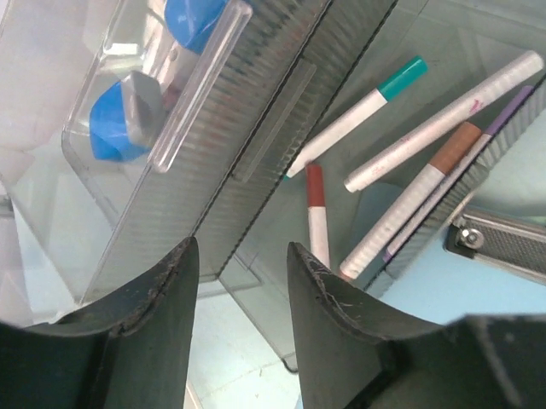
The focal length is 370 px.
Input: How far sideways must you move the gripper to be aligned with the marker at (527, 64)? Use inches. Leave out the unit. Count left as positive.
Output: -6.0
Input: Is the brown cap at (449, 155) on the left or right of the gripper as seen in the photo?
Output: right
Input: How much farther forward along the approach axis is the brown cap at (449, 155) than the fingertips? Use inches. Leave out the unit.
Output: 2.9
